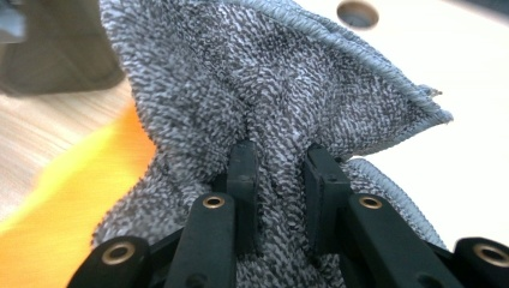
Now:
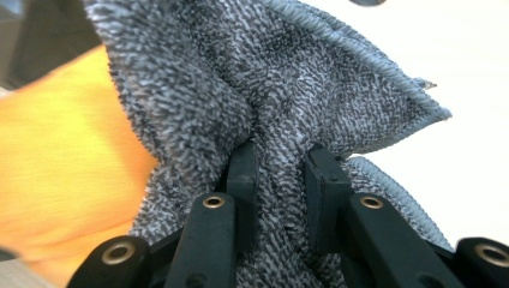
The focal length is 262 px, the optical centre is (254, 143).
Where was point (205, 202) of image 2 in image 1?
on the gripper
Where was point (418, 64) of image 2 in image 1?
hidden
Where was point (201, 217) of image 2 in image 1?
on the gripper
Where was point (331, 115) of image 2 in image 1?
moved
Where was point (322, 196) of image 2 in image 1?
on the gripper
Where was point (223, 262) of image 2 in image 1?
on the gripper
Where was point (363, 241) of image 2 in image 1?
on the gripper
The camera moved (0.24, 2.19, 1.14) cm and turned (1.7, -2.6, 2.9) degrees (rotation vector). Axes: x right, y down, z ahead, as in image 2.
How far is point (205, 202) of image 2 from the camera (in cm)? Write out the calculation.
Same point in image 1: it moves with the camera, so can't triangulate
Depth by eye ≈ 6.5 cm
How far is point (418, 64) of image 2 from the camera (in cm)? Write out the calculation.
Same point in image 1: hidden, so can't triangulate
Depth by eye ≈ 24.7 cm
